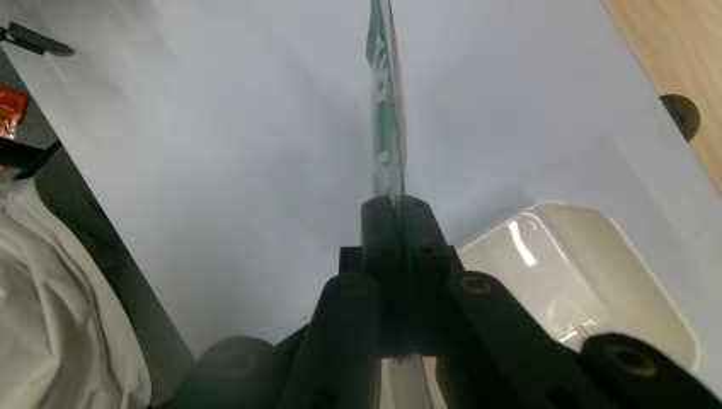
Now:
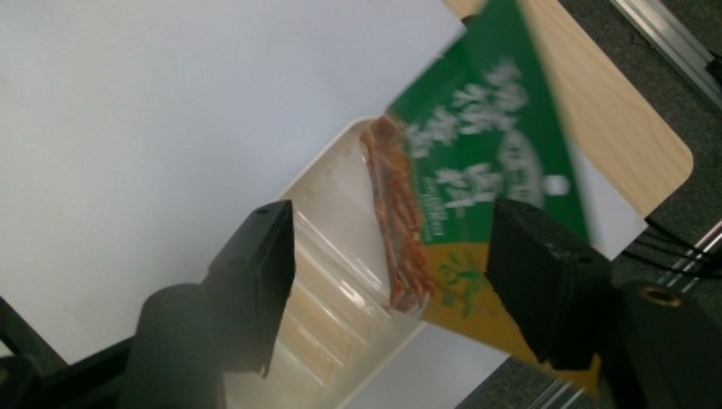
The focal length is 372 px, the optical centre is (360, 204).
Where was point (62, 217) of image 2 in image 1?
[210, 218]
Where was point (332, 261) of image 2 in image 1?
hidden
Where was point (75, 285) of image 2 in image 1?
[210, 284]
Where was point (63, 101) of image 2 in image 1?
[234, 107]
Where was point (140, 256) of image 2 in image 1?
[276, 271]
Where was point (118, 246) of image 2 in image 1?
[257, 257]
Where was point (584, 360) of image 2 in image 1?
on the gripper
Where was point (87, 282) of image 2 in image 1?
[222, 283]
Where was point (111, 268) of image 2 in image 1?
[246, 276]
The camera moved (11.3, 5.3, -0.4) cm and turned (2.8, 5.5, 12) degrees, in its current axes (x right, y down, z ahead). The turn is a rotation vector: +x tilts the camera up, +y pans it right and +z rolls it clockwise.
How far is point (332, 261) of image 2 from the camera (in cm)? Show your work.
In image 1: hidden, so can't triangulate
Estimated depth ≈ 34.7 cm
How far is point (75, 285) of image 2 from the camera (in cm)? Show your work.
In image 1: (210, 284)
Lens distortion: small
Without the rotation = (210, 284) rotated by (-2.8, -5.5, -12) degrees = (188, 342)
Disparity in x = 188 − 75 = 113 px
Pixels from centre = 188 − 360 = -172 px
Depth = (focal length × move right − pixels from centre × move ahead) ÷ disparity = (372 × 11.3 − (-172) × (-0.4)) ÷ 113 = (4203.6 − 68.8) ÷ 113 = 4134.8 ÷ 113 = 36.6 cm
